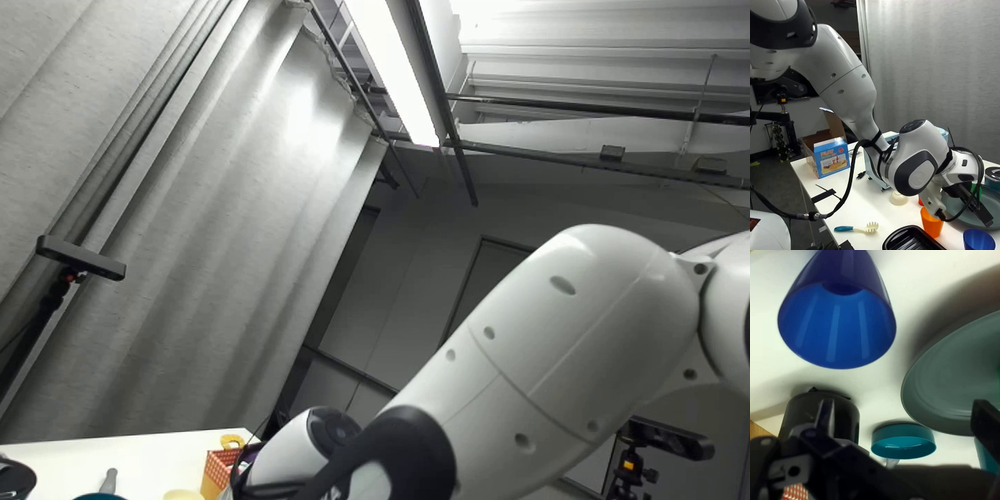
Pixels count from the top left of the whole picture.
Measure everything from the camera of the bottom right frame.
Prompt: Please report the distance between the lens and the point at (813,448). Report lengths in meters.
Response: Around 0.10m.

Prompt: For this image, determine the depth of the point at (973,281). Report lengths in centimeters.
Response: Around 23cm.

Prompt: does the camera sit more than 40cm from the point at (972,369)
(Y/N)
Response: N.

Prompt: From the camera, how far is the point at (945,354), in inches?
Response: Around 12in.

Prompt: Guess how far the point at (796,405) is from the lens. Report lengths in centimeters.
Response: Around 33cm.

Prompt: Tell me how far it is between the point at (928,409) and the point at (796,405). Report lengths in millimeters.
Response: Around 192mm.

